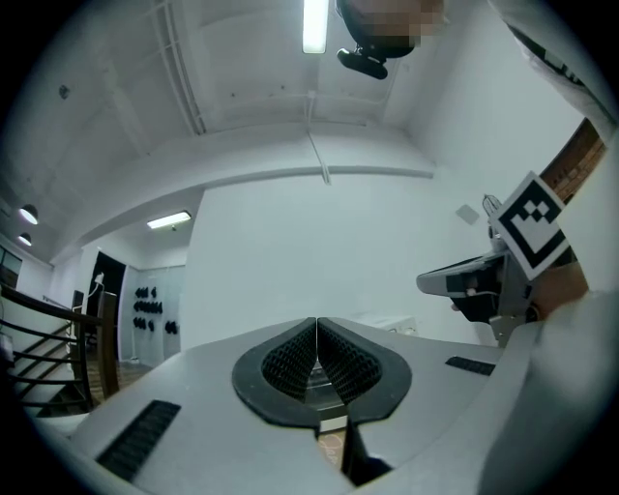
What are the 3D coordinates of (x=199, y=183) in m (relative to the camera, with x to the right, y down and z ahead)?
(-0.976, -0.540, 1.012)

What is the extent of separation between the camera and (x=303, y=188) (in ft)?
3.491

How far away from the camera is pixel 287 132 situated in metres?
1.391

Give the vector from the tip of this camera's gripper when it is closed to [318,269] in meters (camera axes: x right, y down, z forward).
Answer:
(0.021, 0.076, 0.693)

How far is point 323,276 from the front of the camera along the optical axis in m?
0.787

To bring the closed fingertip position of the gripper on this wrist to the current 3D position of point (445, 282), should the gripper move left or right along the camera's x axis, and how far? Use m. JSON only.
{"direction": "right", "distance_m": 0.138}

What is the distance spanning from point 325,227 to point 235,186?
2.662ft

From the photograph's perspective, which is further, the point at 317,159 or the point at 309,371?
the point at 317,159

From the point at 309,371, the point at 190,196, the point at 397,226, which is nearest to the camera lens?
the point at 309,371

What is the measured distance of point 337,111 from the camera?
4.926 ft

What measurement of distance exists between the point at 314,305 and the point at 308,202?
675mm

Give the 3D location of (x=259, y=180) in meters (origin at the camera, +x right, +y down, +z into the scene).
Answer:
(-0.436, -0.535, 1.089)

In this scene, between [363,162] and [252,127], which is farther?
[252,127]

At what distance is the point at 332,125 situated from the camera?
1.516 m

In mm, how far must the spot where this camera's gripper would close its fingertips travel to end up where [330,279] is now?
688

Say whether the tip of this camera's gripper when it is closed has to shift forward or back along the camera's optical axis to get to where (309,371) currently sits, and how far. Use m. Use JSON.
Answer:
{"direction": "back", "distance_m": 0.019}

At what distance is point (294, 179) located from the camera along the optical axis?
1103 millimetres

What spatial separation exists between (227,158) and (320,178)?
93.8 centimetres

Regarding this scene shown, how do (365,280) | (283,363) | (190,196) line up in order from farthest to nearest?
(190,196), (365,280), (283,363)

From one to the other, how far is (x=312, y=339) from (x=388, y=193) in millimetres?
1280

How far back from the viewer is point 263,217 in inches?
36.76

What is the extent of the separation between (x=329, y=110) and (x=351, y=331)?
2.296m

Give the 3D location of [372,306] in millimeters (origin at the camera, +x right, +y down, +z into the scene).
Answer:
(320, 330, 723)

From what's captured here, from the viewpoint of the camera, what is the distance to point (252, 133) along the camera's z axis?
1386mm

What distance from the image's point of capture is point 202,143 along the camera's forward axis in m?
1.332

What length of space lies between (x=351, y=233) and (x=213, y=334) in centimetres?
99.0

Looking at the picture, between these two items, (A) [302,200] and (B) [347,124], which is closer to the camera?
(A) [302,200]
